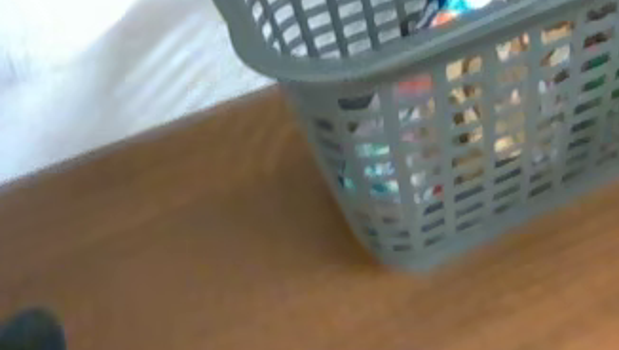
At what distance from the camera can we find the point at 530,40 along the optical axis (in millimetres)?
373

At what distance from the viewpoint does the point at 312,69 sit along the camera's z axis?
0.347 metres

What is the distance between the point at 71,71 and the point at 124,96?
62 mm

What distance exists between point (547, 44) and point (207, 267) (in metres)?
0.392

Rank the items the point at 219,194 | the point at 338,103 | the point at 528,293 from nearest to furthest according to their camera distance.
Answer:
1. the point at 338,103
2. the point at 528,293
3. the point at 219,194

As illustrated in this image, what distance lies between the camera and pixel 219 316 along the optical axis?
591mm

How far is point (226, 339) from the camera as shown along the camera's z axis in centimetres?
57.3

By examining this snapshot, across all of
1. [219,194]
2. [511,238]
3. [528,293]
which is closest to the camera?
[528,293]

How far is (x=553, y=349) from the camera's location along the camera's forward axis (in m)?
0.485

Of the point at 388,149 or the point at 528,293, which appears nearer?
the point at 388,149

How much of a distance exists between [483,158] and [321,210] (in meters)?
0.227

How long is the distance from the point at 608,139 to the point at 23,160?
2.108 feet

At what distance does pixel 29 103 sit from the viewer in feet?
2.401

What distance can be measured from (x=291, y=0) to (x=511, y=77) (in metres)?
0.259

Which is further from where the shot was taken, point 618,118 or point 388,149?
point 618,118

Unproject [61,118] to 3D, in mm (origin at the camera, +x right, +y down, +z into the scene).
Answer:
(-273, -66, 756)

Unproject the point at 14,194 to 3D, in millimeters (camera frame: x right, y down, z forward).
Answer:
(-324, 19, 771)

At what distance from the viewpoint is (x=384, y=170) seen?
0.450m

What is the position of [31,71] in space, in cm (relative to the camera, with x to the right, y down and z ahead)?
(-28.8, -11.2, 70.9)

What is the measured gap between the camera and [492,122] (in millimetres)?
424

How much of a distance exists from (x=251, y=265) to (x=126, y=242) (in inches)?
5.62

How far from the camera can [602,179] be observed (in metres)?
0.562

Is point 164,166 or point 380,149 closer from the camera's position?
point 380,149
